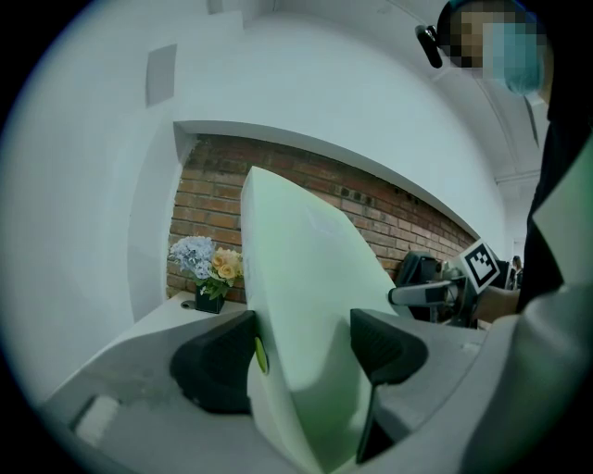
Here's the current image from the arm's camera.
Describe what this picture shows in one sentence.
A fisheye view shows a gripper's dark fingers around a pale green object, with flowers in a dark pot, a brick wall section and a person wearing a face mask in the background.
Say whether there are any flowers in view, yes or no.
Yes, there are blue and yellow-orange flowers in view.
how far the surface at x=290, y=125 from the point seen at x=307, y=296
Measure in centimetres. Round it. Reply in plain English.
Straight line: 52 cm.
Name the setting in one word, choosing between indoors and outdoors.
Indoors
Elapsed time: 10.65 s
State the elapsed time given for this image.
10.65 s
